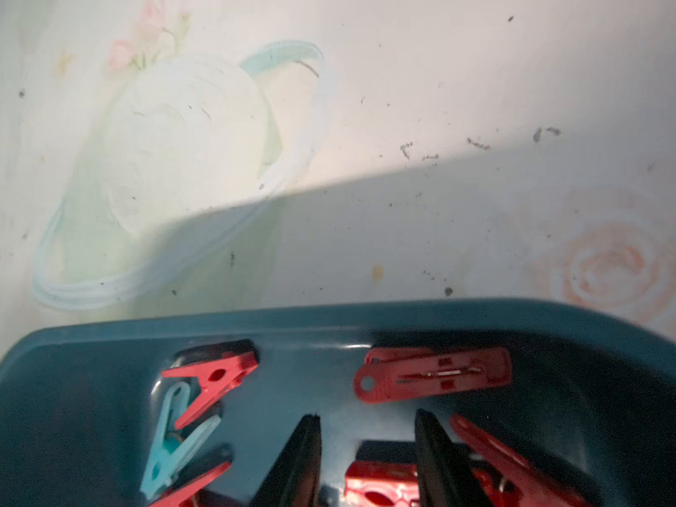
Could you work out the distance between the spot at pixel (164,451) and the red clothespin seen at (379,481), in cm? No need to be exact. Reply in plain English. The spot at pixel (164,451) and the red clothespin seen at (379,481) are 12cm apart.
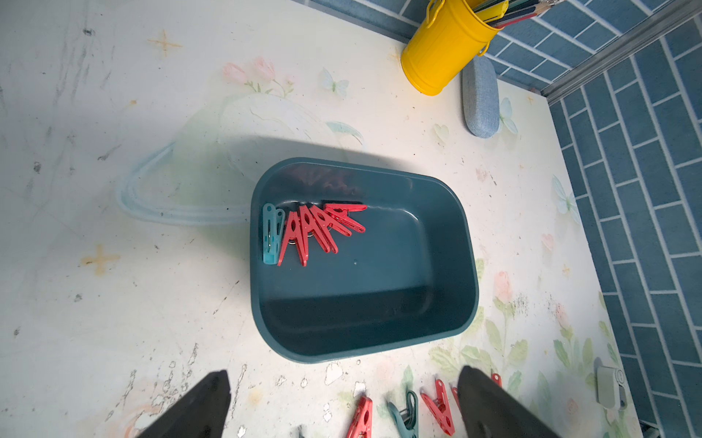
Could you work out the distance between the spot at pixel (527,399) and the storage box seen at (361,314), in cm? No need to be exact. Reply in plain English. The spot at pixel (527,399) and the storage box seen at (361,314) are 31cm apart.
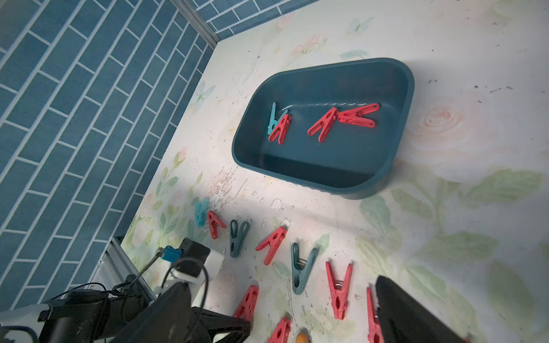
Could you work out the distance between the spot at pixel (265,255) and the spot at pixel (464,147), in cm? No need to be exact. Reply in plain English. The spot at pixel (265,255) and the spot at pixel (464,147) are 28cm apart.
